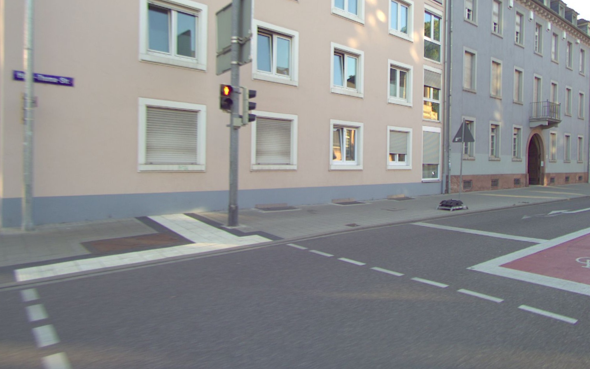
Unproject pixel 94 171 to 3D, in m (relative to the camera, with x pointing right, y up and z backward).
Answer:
(-4.56, 0.28, -8.94)

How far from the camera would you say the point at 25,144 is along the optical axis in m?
7.78

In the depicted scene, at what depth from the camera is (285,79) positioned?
39.4ft

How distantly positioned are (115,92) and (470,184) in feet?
56.1

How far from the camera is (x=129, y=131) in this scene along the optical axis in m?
9.34

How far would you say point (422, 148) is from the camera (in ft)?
55.4

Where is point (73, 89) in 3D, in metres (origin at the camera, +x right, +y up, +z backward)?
(-4.87, 2.01, -8.56)

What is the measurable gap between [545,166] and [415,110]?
1493cm

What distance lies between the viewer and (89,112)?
8785 millimetres

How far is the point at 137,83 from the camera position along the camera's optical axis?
30.8ft

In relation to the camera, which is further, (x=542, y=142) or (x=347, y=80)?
(x=542, y=142)

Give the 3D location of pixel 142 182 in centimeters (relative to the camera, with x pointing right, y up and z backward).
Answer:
(-373, 6, -959)

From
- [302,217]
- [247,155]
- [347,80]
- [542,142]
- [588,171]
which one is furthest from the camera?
[588,171]

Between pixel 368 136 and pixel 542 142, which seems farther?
pixel 542 142

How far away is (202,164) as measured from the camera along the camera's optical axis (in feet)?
34.4

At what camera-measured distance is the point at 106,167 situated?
29.8 ft

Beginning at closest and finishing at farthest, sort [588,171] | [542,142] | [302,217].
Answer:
[302,217] → [542,142] → [588,171]

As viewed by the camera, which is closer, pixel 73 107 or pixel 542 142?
pixel 73 107

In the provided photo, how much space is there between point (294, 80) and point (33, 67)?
22.5ft

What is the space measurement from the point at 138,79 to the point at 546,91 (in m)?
26.2

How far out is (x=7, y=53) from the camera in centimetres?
780

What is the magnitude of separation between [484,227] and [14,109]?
415 inches

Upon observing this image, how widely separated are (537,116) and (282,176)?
64.5ft
